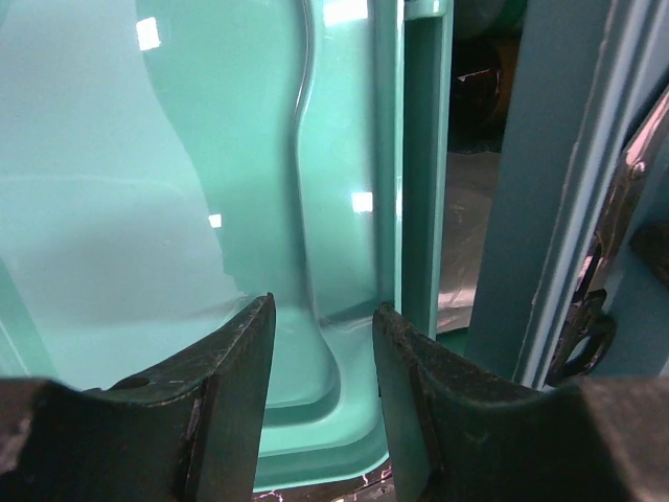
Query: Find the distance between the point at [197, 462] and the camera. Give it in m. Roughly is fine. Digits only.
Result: 0.06
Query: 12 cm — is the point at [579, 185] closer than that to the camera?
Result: Yes
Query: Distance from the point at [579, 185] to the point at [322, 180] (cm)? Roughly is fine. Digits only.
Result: 7
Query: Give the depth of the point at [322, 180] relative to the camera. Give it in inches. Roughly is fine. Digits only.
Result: 5
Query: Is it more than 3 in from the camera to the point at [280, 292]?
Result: Yes
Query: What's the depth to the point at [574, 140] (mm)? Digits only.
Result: 88
